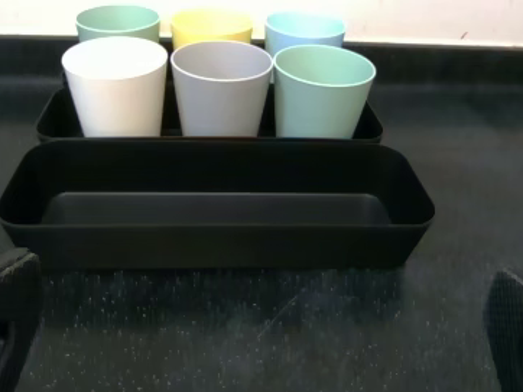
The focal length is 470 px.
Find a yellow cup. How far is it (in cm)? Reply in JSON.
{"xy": [200, 20], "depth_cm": 43.0}
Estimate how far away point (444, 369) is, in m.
0.239
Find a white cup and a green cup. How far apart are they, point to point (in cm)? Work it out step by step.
White cup: pixel (113, 64), depth ≈ 36.5 cm
Green cup: pixel (328, 67), depth ≈ 37.3 cm
Gap across the image ≈ 16.9 cm
Depth gap = 37.3 - 36.5 = 0.8 cm
Total distance = √(gap across the image² + depth gap²) = √(16.9² + 0.8²) = 16.9 cm
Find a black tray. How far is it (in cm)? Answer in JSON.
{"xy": [116, 204], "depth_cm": 33.3}
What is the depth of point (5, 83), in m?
0.492
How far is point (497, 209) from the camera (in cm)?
35.1
